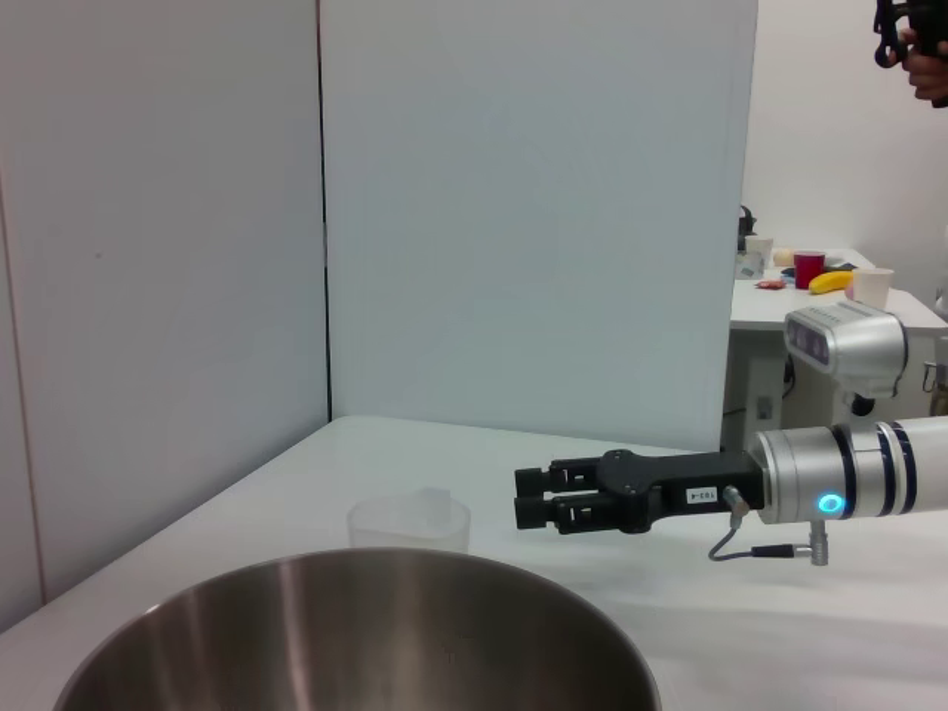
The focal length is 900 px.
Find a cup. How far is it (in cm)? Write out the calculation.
Location: (408, 522)
Endpoints: (348, 515), (470, 521)
Size in pixels = sqrt((470 - 348)^2 + (521 - 515)^2) = 122 px
Actual size: about 7.1 cm
Distance = focal length * actual size / size in pixels = 900 * 7.1 / 122 = 52.4 cm
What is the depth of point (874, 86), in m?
2.323
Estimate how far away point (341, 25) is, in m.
0.847
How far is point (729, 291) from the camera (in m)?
0.819
